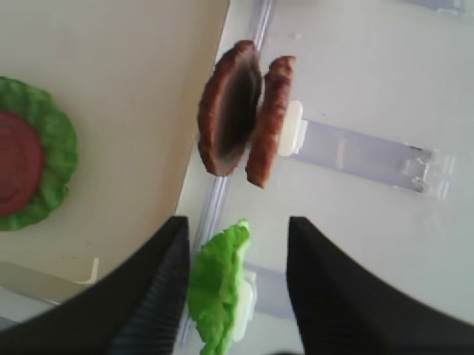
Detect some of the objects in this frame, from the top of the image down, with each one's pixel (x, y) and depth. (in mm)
- beige tray: [129, 76], 301 mm
- brown burger patty: [271, 115], 202 mm
- brown burger patty: [227, 115], 224 mm
- green lettuce leaf: [58, 135], 283 mm
- red tomato slice: [21, 153], 275 mm
- green lettuce leaf: [216, 274], 280 mm

